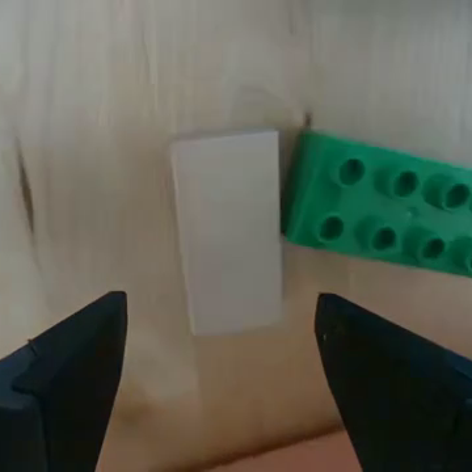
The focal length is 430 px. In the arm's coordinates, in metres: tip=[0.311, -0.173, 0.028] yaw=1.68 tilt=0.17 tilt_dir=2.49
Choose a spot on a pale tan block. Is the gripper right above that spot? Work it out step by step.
Pale tan block: at (227, 232)
Spot straight below the gripper: (193, 255)
Gap right in the picture ≈ 0.013 m
Gap up in the picture ≈ 0.009 m
Picture right, in the arm's axes = (cos(yaw), sin(yaw)) = (cos(1.68), sin(1.68)) = (-0.109, 0.994)
Picture up, in the arm's axes = (-sin(yaw), cos(yaw)) = (-0.994, -0.109)
Move = gap right × picture right + gap up × picture up = 0.013 × (-0.109, 0.994) + 0.009 × (-0.994, -0.109) = (-0.010, 0.012) m
Target = tip + move = (0.311, -0.173) + (-0.010, 0.012) = (0.301, -0.161) m
Length of the move = √((-0.010)² + 0.012²) = 0.016 m
Lined up (within 0.02 m)? 0.016 < 0.02, so yes
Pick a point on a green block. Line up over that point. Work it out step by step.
Green block: at (404, 205)
Spot straight below the gripper: (193, 255)
Gap right in the picture ≈ 0.074 m
Gap up in the picture ≈ 0.021 m
Picture right, in the arm's axes = (cos(yaw), sin(yaw)) = (cos(1.68), sin(1.68)) = (-0.109, 0.994)
Picture up, in the arm's axes = (-sin(yaw), cos(yaw)) = (-0.994, -0.109)
Move = gap right × picture right + gap up × picture up = 0.074 × (-0.109, 0.994) + 0.021 × (-0.994, -0.109) = (-0.029, 0.071) m
Target = tip + move = (0.311, -0.173) + (-0.029, 0.071) = (0.282, -0.102) m
Length of the move = √((-0.029)² + 0.071²) = 0.077 m
Lined up before the move (within 0.02 m)? 0.077 ≥ 0.02, so no
